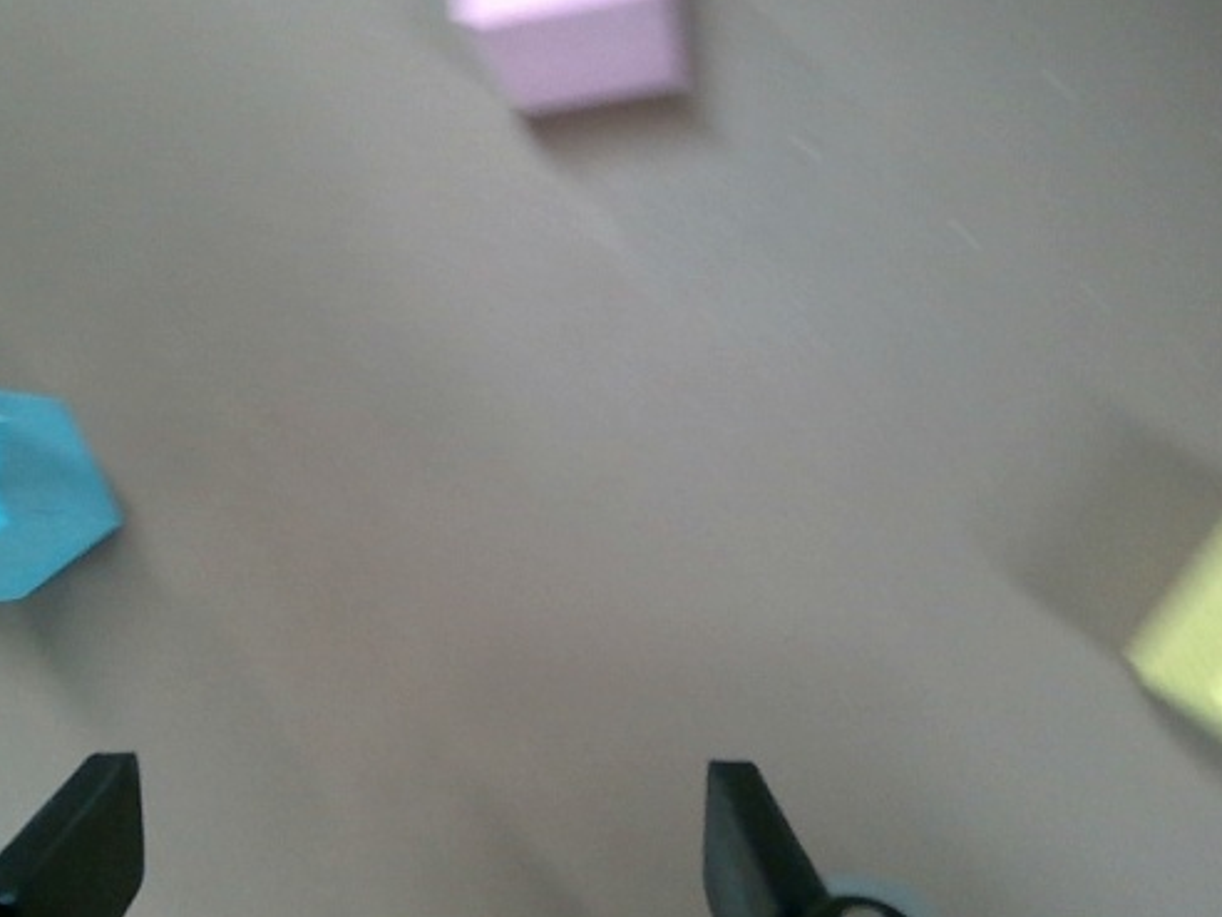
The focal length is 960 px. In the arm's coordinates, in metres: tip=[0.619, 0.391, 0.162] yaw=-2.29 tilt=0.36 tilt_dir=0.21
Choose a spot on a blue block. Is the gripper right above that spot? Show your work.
Blue block: at (50, 508)
Where the gripper would land: (601, 651)
Error right in the image ≈ -0.196 m
Error up in the image ≈ 0.052 m
Image right, in the arm's axes = (cos(yaw), sin(yaw)) = (cos(-2.29), sin(-2.29)) = (-0.659, -0.752)
Image up, in the arm's axes = (-sin(yaw), cos(yaw)) = (0.752, -0.659)
Move = error right * image right + error up * image up = -0.196 * (-0.659, -0.752) + 0.052 * (0.752, -0.659) = (0.168, 0.113) m
Target = tip + move = (0.619, 0.391) + (0.168, 0.113) = (0.787, 0.504) m
Length of the move = sqrt(0.168^2 + 0.113^2) = 0.202 m
Lined up (within 0.02 m)? 0.202 >= 0.02, so no
